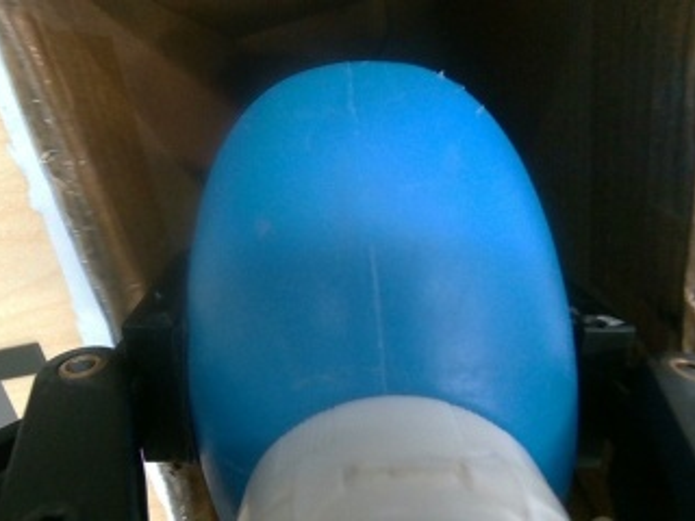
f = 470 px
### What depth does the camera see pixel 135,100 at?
Around 0.095 meters

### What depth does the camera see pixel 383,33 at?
Around 0.209 meters

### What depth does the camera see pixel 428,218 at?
Around 0.071 meters

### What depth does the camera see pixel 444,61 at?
Around 0.209 meters

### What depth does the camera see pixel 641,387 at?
Around 0.072 meters

